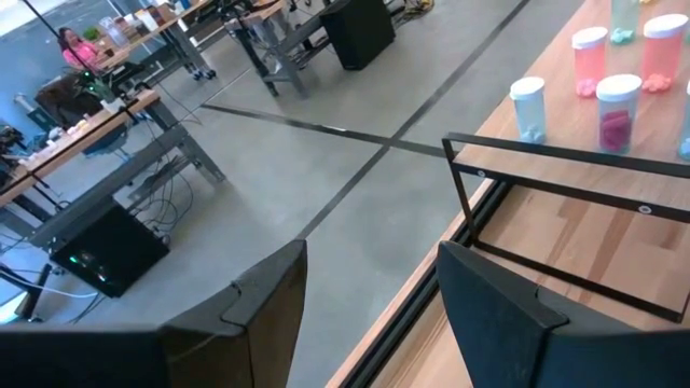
Q: Do I correct left or right to get aligned with the orange-pink bottle at (x=590, y=37)?
A: Right.
Q: Estimate the vertical offset, in the gripper frame, from the end-effector axis to the orange-pink bottle at (x=590, y=37).
A: Up: 0.084 m.
Q: What is the Euclidean distance from the gripper fingertips to the cap at (x=619, y=86)?
A: 0.254 m.
Q: Along the gripper's pointing direction, how far is the fingertip plane from the orange-pink bottle at (x=590, y=37)?
A: 0.244 m.
